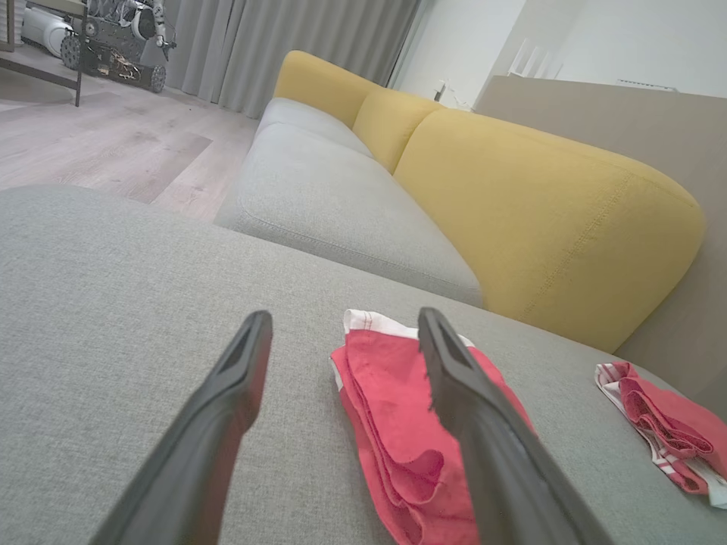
Camera distance of pixel (425, 502)? Answer in a sentence. The camera is 7.3 inches from pixel (425, 502).
What's the camera depth reading for pixel (485, 271)? Answer in a sentence. It's 34.8 inches away.
Give me the depth of pixel (57, 519). Tell me briefly. Estimated at 5.8 inches.
For pixel (9, 71) and pixel (188, 103), whose distance to the camera is larger? Answer in a sentence. That's pixel (188, 103).
What is the Euclidean distance between pixel (9, 71) and pixel (180, 256)? Tell me briefly. Roughly 98.4 inches.
How far apart, point to point, are pixel (485, 271) and pixel (425, 502)? Tell me briefly. approx 29.6 inches
Looking at this photo, what's the depth of pixel (391, 126)? Answer in a sentence. It's about 73.6 inches away.
